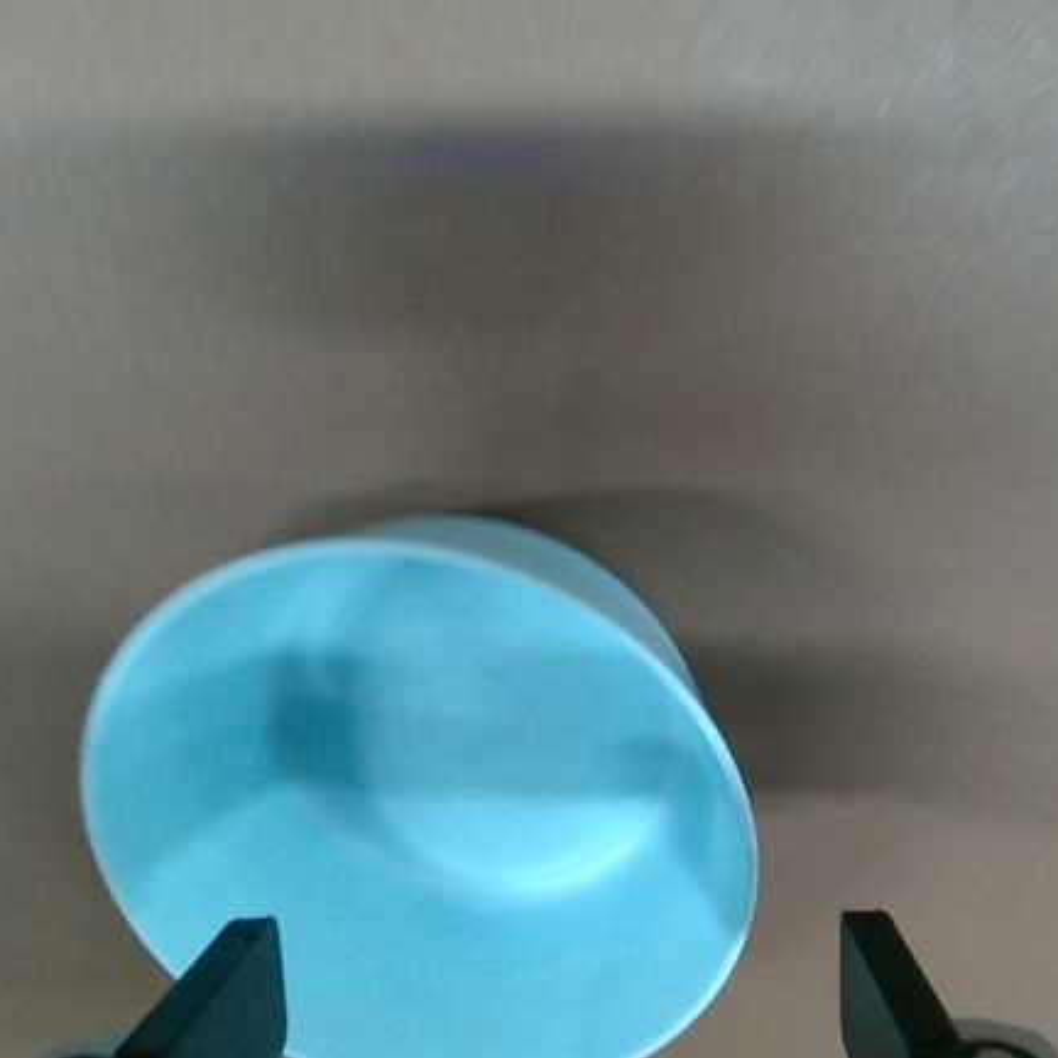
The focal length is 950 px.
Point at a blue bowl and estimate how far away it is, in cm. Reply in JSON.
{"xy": [420, 740], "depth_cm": 20.9}
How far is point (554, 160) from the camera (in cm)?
15.9
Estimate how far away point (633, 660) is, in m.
0.196
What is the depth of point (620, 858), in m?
0.212
